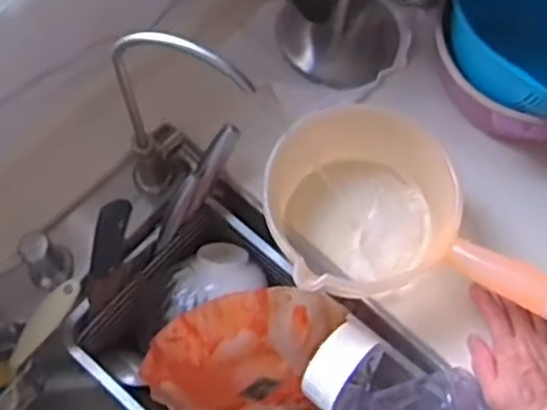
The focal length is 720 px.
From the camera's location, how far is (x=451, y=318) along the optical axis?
0.72m

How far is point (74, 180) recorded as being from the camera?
84.4cm

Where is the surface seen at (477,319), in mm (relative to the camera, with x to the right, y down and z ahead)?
(199, 111, 709)

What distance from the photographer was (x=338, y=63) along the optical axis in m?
0.88

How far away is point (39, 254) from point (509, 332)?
45.2 cm

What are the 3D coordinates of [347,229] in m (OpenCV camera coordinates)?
(0.078, 0.024, 0.752)

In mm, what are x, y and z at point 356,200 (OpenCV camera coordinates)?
(88, -6, 755)

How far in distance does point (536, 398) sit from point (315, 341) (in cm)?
20.8

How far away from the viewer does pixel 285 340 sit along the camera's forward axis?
2.306 feet

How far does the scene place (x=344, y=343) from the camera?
713 millimetres

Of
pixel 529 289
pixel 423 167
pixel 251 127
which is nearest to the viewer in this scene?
pixel 529 289

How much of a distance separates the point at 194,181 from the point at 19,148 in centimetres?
20.1

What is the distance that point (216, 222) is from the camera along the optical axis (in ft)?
2.79

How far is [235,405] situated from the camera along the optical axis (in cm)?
76.9

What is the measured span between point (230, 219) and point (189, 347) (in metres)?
0.16

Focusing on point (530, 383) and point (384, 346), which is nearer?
point (530, 383)

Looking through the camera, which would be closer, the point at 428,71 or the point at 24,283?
the point at 24,283

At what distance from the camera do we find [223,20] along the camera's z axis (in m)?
0.90

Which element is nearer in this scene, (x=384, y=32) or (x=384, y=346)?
(x=384, y=346)

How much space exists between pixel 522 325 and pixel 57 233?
52.0 centimetres

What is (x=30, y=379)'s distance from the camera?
2.618ft

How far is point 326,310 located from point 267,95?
247 millimetres

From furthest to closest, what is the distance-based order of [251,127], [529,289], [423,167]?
[251,127] > [423,167] > [529,289]
